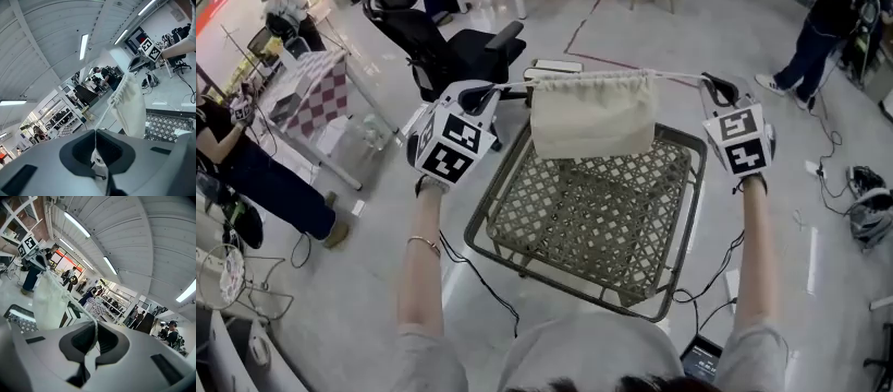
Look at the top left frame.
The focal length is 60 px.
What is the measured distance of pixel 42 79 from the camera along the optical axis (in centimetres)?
205.0

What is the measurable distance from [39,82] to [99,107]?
134.80 inches

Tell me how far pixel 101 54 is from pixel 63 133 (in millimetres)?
4890

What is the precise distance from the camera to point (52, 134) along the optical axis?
157.4 cm

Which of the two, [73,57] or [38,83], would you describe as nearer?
[38,83]

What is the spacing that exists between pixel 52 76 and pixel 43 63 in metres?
1.063

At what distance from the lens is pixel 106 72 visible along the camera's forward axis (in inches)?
81.77

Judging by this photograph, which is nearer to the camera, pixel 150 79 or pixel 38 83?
pixel 150 79

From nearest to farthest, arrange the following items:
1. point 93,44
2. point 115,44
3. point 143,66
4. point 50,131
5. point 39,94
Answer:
1. point 143,66
2. point 50,131
3. point 93,44
4. point 39,94
5. point 115,44

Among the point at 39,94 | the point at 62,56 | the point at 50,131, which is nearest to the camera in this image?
the point at 50,131

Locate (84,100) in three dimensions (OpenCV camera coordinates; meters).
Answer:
(-0.945, 0.189, 4.314)

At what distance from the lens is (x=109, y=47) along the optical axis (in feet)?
11.319

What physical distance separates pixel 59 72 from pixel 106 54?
306.8 centimetres

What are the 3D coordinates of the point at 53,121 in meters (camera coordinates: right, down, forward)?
(-2.992, 1.585, 3.497)

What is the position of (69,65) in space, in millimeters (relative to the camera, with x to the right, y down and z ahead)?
(-1490, -1717, 2875)

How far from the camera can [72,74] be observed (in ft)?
11.533

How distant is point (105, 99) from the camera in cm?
434.3

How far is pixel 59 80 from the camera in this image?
10.070 feet

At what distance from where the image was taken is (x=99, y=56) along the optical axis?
13.275ft

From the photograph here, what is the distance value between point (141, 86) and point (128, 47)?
442.5cm

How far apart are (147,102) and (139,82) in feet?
5.845

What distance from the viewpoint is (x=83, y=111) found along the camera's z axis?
2503mm

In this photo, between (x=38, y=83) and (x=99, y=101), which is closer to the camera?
(x=38, y=83)
